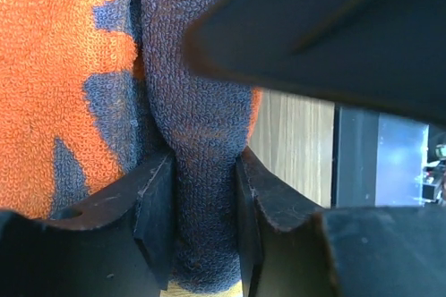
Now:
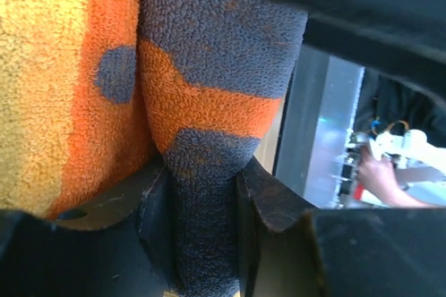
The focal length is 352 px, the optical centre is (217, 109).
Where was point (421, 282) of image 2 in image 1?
on the gripper
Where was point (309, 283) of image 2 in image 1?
on the gripper
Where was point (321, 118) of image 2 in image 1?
[382, 139]
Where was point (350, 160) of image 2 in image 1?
[430, 180]
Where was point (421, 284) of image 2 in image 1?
on the gripper
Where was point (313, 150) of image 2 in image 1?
[379, 172]
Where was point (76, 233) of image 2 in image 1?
on the gripper
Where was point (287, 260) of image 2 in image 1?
on the gripper
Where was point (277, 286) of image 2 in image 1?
on the gripper
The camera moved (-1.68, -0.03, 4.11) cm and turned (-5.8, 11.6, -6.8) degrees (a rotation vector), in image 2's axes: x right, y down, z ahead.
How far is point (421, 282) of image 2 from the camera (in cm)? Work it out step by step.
In image 1: it moves with the camera, so can't triangulate
Estimated depth ≈ 3.0 cm
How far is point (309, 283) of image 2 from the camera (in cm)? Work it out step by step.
In image 1: it moves with the camera, so can't triangulate
Estimated depth ≈ 3.5 cm
